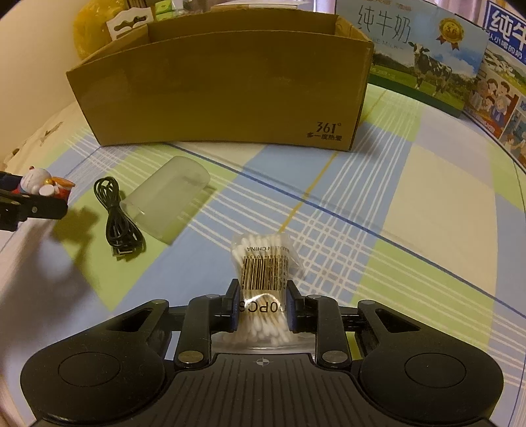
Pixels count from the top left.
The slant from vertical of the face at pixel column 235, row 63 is 1 deg.
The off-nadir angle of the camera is 37 deg.
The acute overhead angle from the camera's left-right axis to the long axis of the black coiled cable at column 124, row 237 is 53 deg.
